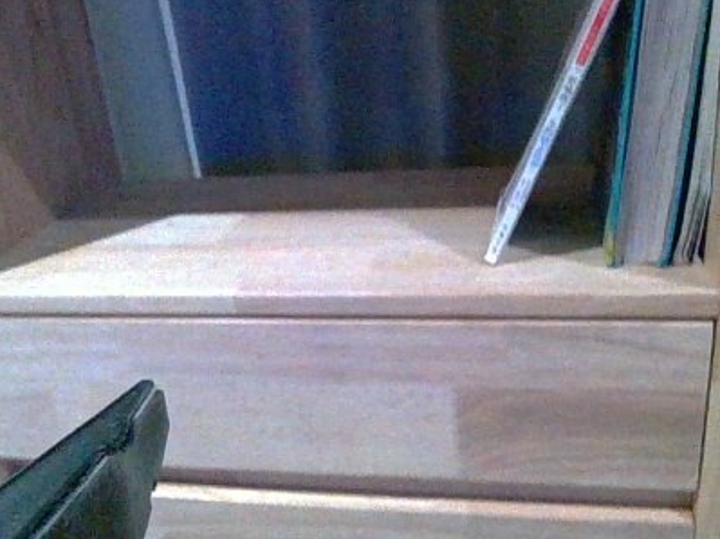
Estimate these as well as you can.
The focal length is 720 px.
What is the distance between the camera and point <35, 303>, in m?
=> It's about 0.538m away.
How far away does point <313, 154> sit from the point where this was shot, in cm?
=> Point <313, 154> sits about 85.6cm away.
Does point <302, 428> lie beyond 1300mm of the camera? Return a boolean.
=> false
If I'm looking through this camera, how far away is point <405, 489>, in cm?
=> Point <405, 489> sits about 53.8cm away.
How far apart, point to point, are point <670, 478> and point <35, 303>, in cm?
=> My estimate is 46.8cm.
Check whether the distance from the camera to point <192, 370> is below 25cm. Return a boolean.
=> false
